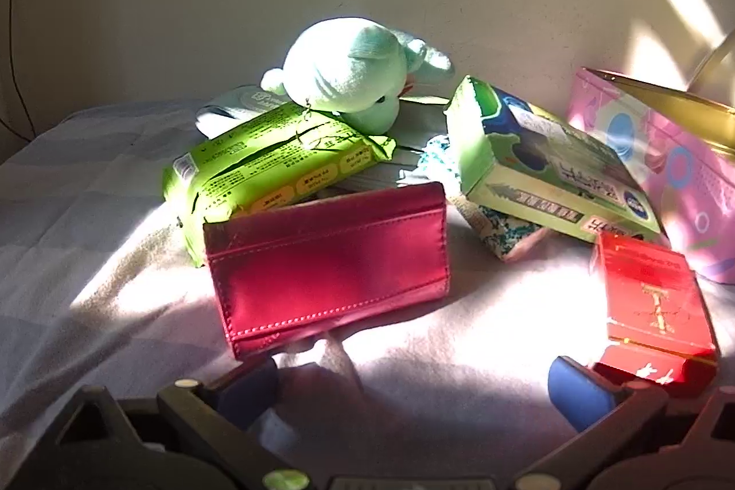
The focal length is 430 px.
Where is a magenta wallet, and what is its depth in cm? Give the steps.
Pixel: (305, 269)
Edges: (319, 200), (348, 322)
Size in pixels = sqrt((348 - 319)^2 + (322 - 200)^2) = 125 px
Physical size: about 4.9 cm
Distance from the camera = focal length * physical size / size in pixels = 430 * 4.9 / 125 = 16.9 cm
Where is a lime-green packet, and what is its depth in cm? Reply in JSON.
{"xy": [289, 152], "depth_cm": 22.4}
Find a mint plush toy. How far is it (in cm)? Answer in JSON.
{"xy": [350, 67], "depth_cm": 20.0}
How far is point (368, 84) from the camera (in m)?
0.212
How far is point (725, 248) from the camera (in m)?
0.207
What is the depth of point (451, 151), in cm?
22.3
